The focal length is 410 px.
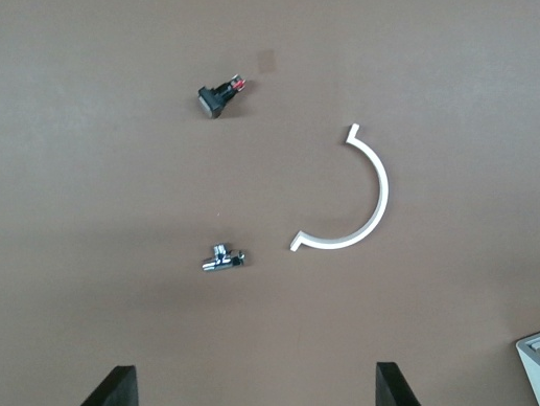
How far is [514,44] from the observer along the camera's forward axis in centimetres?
52.9

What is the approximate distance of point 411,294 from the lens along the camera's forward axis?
583 millimetres

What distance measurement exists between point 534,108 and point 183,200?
502 mm

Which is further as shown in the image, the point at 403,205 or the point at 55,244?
the point at 55,244

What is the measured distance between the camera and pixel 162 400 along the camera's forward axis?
63.9 cm

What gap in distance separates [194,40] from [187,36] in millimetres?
11

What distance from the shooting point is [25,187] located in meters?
0.61

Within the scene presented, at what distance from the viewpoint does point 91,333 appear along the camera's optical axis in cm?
63.4

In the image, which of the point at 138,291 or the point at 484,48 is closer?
the point at 484,48

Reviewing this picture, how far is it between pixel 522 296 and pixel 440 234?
15.5 cm

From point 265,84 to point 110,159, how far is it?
249mm

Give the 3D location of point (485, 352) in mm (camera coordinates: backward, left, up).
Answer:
(-585, -324, -224)

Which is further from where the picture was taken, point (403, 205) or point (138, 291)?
point (138, 291)

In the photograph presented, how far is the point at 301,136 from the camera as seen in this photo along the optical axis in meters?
0.57

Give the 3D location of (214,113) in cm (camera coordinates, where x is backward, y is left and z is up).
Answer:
(-55.1, 7.4, 11.9)

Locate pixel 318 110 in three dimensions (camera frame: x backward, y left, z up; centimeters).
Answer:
(-56.2, -6.7, 12.7)

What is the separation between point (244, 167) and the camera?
58.1cm

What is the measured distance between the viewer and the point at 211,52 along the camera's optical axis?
1.851 ft

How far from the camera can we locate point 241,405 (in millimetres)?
629

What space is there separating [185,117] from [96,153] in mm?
142

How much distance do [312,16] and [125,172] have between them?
33.9cm
